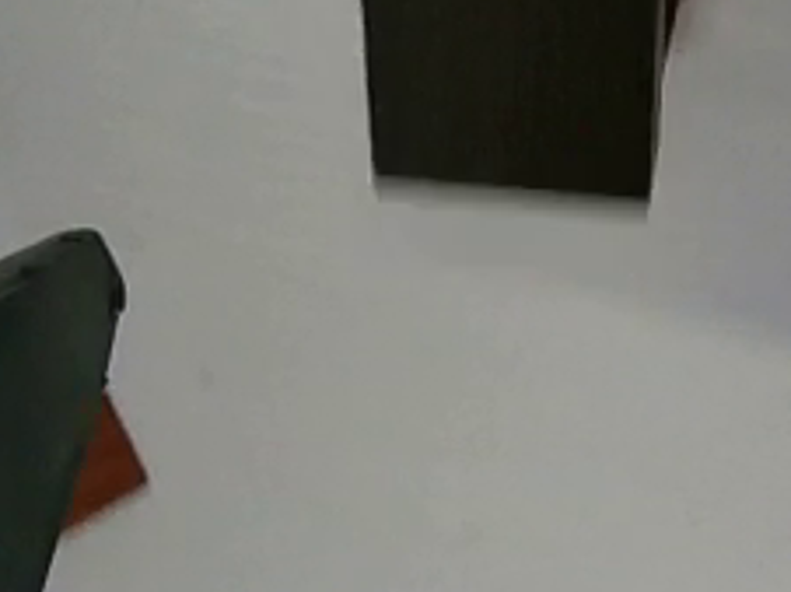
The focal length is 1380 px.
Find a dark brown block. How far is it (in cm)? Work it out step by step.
Position in the image: (509, 15)
Edge pixels: (364, 33), (661, 57)
Span in pixels = sqrt((661 - 364)^2 + (57 - 33)^2) = 298 px
Real span ≈ 2.9 cm
Depth = focal length * real span / span in pixels = 1380 * 2.9 / 298 = 13.4 cm
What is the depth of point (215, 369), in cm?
28.0
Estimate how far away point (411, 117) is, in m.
0.141
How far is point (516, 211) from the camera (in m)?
0.251
